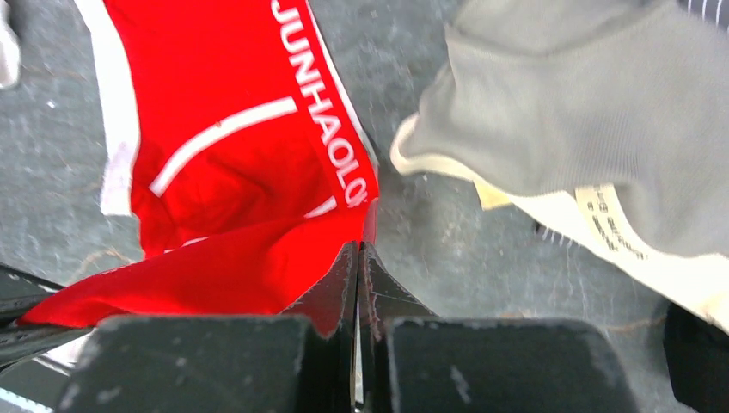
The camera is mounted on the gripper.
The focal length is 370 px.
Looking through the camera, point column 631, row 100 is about 0.198 m away.
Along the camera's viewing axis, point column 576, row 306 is 0.275 m out.
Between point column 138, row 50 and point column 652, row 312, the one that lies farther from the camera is point column 138, row 50.
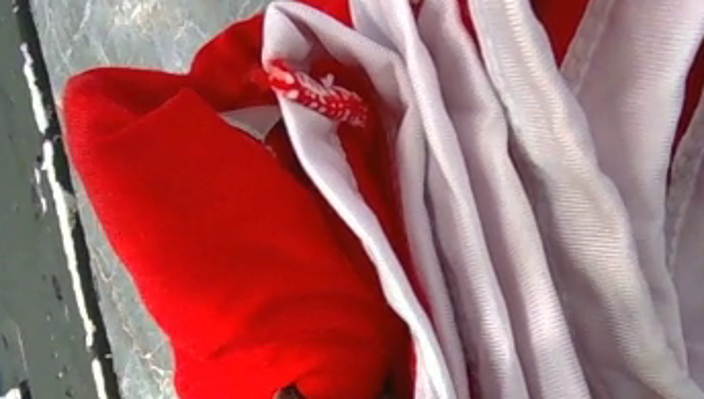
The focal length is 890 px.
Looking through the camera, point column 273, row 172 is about 0.121 m away.
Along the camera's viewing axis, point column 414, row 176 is 0.114 m out.
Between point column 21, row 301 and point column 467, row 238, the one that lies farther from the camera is point column 21, row 301.
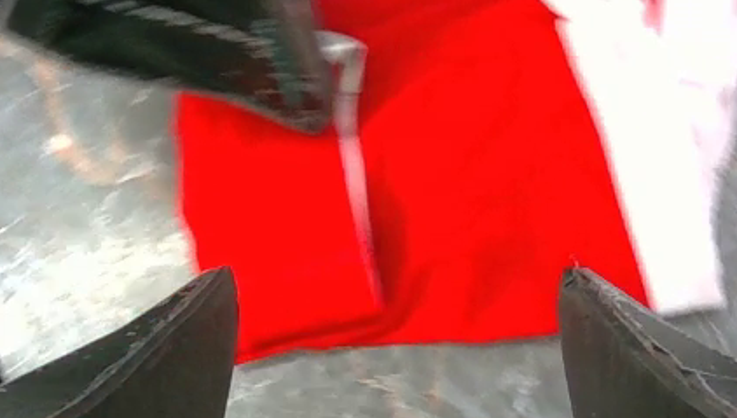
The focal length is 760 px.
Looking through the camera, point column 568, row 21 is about 0.204 m away.
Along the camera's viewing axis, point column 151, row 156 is 0.239 m out.
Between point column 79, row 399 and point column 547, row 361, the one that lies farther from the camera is point column 547, row 361.
